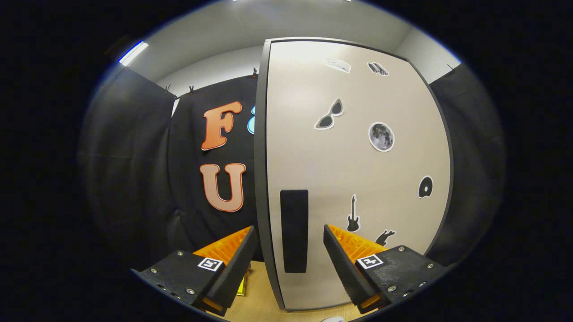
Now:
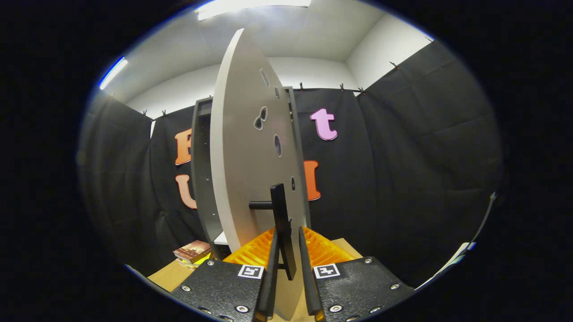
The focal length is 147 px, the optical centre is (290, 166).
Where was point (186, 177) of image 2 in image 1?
[215, 167]
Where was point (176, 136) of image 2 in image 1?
[206, 113]
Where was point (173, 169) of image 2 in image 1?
[197, 156]
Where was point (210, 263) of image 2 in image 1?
on the gripper
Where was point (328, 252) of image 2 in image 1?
on the gripper
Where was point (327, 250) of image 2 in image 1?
on the gripper
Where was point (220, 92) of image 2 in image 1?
moved
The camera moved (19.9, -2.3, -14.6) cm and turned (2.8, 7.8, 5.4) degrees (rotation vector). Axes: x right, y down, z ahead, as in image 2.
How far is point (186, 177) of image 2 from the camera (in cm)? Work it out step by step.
Match in image 1: (215, 167)
Lens distortion: too large to triangulate
Depth ≈ 86.6 cm
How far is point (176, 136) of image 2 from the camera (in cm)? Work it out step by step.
Match in image 1: (206, 113)
Lens distortion: too large to triangulate
Depth ≈ 88.5 cm
